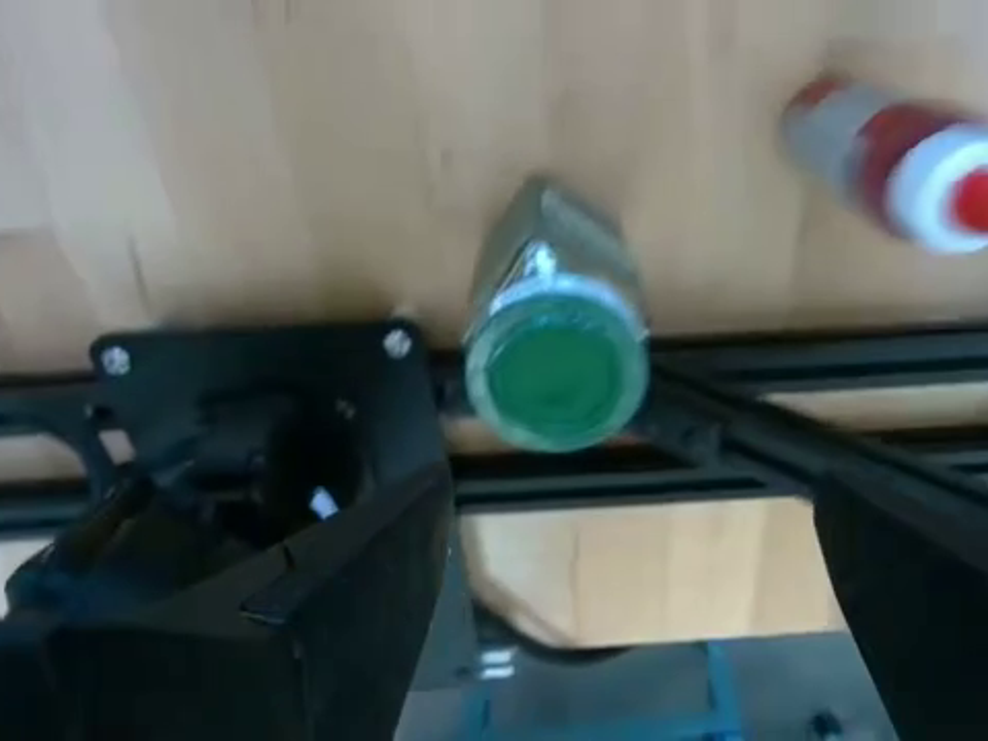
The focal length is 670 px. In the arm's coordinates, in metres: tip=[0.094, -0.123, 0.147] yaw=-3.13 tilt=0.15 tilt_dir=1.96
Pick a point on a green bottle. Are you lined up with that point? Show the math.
Green bottle: pixel (556, 371)
Where the gripper would land: (598, 341)
Gap right in the image ≈ -0.011 m
Gap up in the image ≈ -0.008 m
Image right, in the arm's axes = (cos(yaw), sin(yaw)) = (cos(-3.13), sin(-3.13)) = (-1.000, -0.012)
Image up, in the arm's axes = (-sin(yaw), cos(yaw)) = (0.012, -1.000)
Move = gap right * image right + gap up * image up = -0.011 * (-1.000, -0.012) + (-0.008) * (0.012, -1.000) = (0.011, 0.008) m
Target = tip + move = (0.094, -0.123) + (0.011, 0.008) = (0.105, -0.115) m
Distance to move = sqrt(0.011^2 + 0.008^2) = 0.014 m
Lined up (within 0.02 m)? 0.014 < 0.02, so yes
